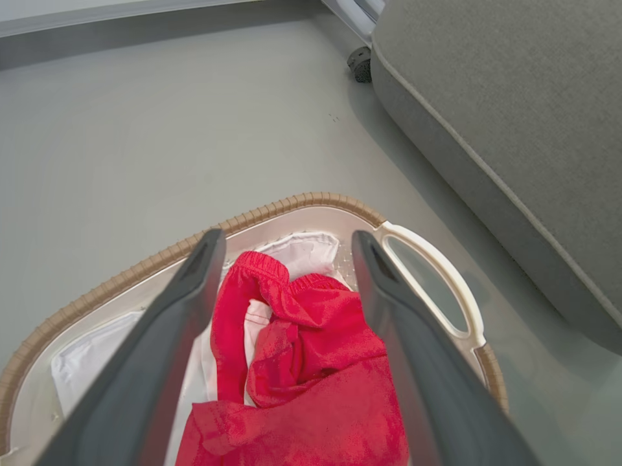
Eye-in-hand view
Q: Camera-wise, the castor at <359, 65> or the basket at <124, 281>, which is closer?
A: The basket.
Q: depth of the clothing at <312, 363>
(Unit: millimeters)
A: 243 mm.
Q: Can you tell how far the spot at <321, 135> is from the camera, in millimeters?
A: 506 mm.
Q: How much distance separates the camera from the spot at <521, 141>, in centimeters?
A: 34.8 cm.
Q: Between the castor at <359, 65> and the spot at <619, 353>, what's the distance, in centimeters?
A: 54.8 cm.
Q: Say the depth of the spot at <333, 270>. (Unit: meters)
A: 0.315 m.
